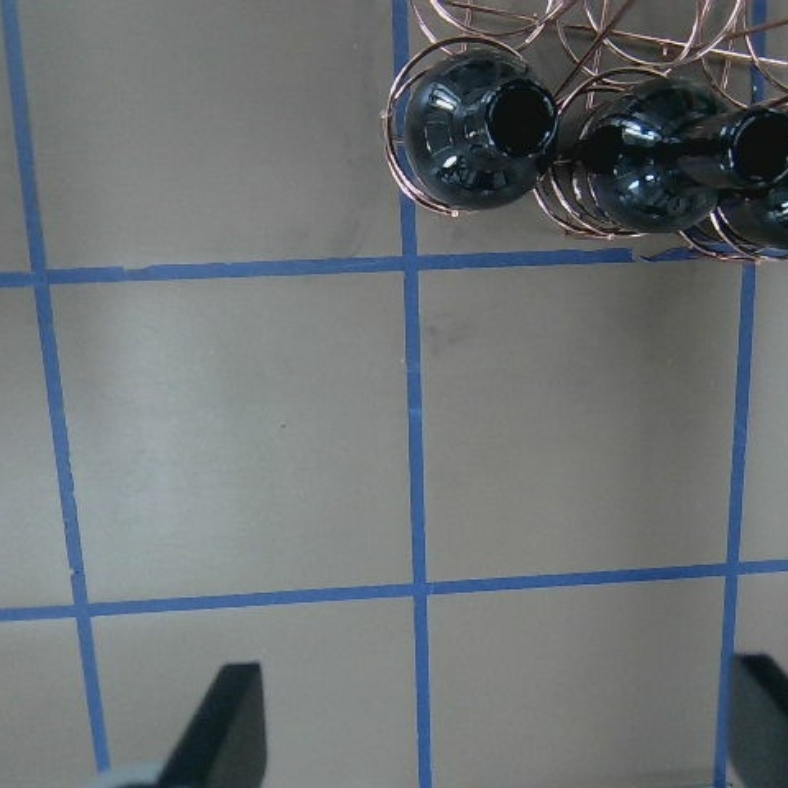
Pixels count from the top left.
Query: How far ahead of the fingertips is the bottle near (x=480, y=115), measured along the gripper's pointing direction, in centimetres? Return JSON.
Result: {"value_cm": 13.4}
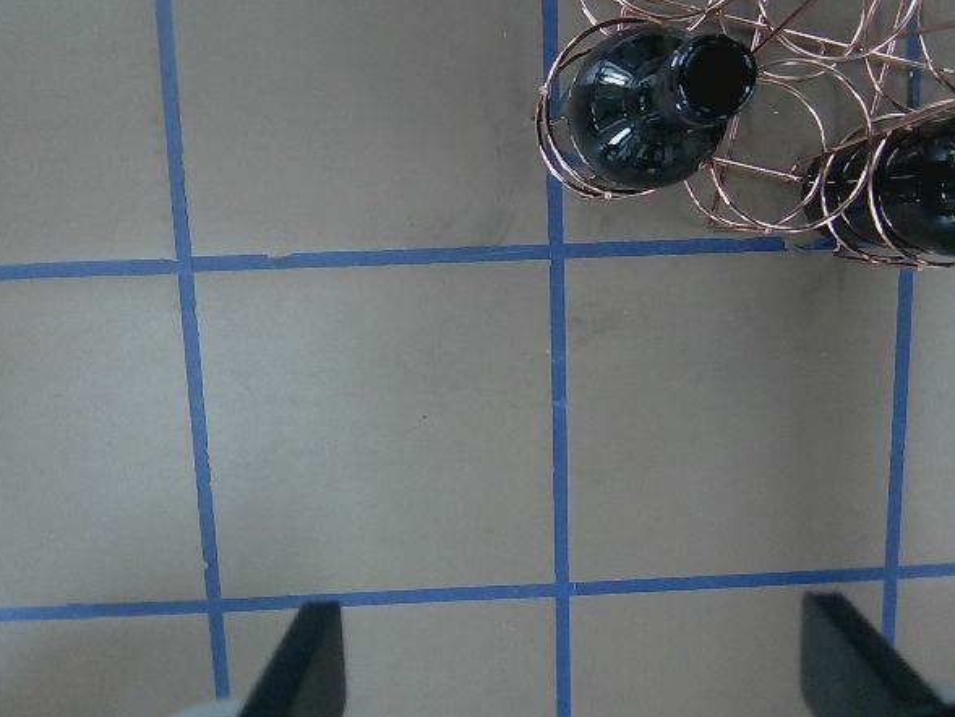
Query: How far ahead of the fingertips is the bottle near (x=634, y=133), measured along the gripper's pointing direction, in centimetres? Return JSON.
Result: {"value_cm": 17.5}
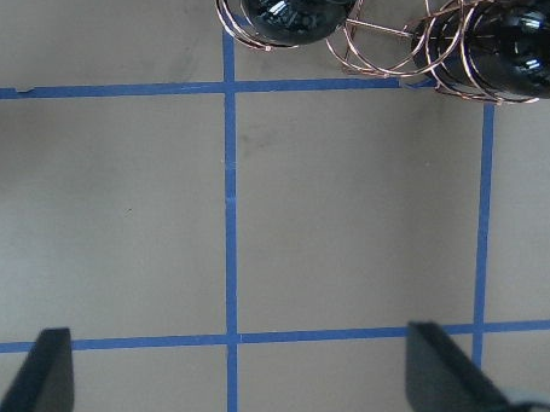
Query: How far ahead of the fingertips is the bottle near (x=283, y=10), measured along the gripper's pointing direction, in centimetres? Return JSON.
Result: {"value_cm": 18.0}
